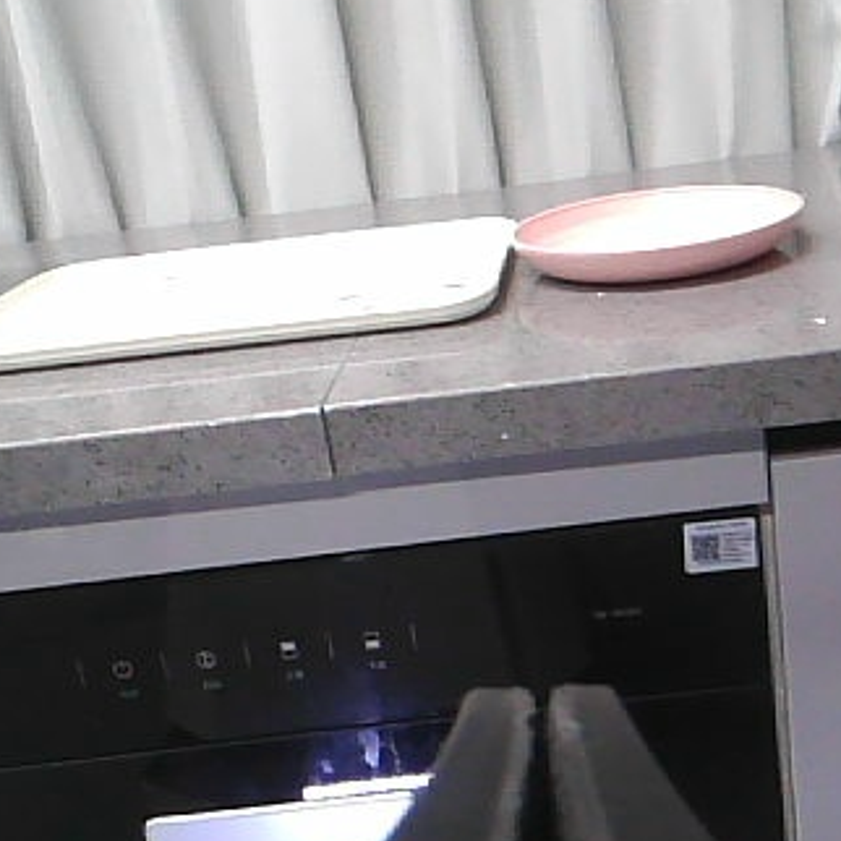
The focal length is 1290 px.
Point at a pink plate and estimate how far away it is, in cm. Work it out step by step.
Pixel: (667, 252)
Edges: (515, 250), (796, 219)
Span in the image = √((796 − 515)² + (250 − 219)²) = 283 px
Real span ≈ 18.0 cm
Distance from the camera = focal length × real span / span in the image = 1290 × 18.0 / 283 = 82.0 cm
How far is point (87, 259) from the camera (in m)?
1.147
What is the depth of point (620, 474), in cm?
68.9
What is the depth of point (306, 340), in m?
0.793
